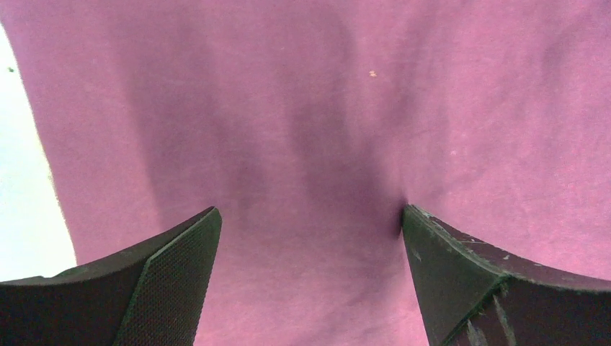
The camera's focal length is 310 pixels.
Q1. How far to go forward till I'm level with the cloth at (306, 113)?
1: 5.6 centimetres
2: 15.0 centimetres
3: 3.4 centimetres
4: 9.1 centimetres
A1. 3

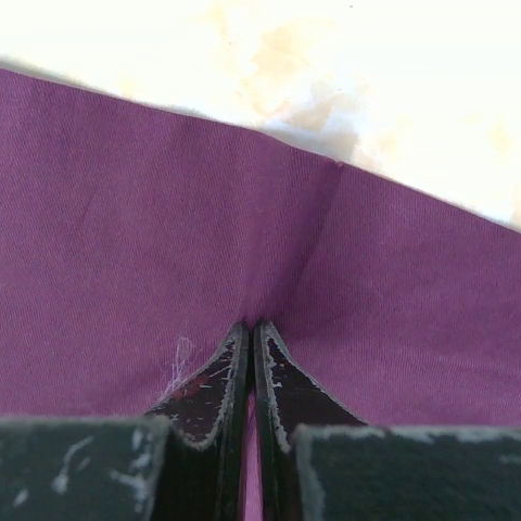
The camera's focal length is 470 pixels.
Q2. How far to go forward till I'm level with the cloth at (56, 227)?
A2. 1.7 centimetres

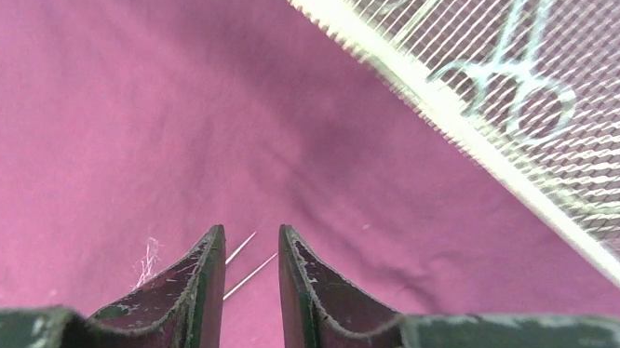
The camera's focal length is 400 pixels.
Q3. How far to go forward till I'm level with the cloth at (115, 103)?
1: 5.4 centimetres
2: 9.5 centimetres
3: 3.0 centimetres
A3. 2

